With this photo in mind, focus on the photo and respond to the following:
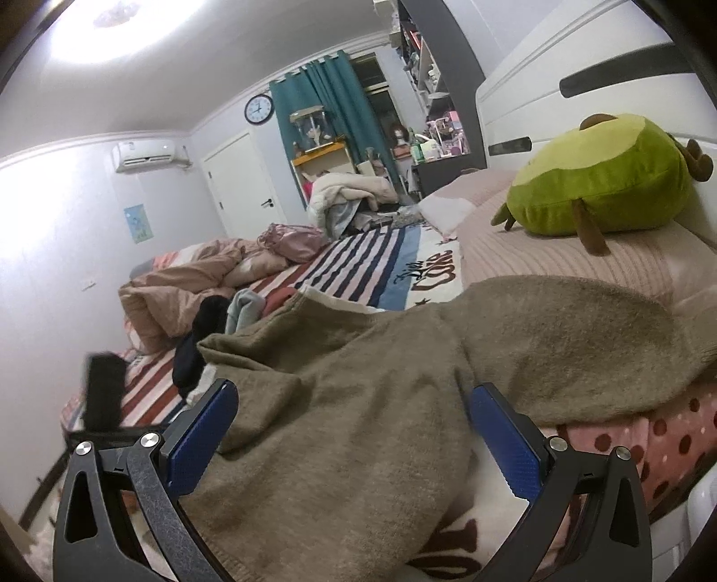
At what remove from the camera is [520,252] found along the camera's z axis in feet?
1.195

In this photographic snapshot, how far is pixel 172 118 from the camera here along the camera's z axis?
228.3 centimetres

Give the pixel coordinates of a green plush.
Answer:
[600,179]

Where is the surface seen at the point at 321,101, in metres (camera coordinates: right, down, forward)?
(-0.355, -2.267, 2.470)

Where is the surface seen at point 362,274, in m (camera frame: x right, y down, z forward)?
(0.028, -0.089, 0.828)

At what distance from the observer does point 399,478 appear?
17.4cm

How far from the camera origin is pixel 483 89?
913 mm

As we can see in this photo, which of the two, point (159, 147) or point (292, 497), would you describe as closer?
point (292, 497)

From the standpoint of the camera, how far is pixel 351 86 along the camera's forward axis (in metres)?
2.338

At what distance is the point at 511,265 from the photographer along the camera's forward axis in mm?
342

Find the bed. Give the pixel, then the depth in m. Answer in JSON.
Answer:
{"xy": [559, 265], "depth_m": 0.261}

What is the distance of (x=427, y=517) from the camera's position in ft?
0.475

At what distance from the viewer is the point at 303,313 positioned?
18.00 inches

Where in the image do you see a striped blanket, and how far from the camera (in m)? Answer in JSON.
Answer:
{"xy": [366, 265], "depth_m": 0.901}

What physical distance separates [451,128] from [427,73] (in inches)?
20.14

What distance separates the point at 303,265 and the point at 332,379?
0.921 metres

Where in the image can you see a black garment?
[198, 349]

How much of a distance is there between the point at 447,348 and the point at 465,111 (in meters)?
1.501

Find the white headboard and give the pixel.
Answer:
[582, 57]

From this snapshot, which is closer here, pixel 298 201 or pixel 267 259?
pixel 267 259

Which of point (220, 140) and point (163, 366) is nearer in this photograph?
point (163, 366)

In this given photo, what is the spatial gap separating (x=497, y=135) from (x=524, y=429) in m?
1.356
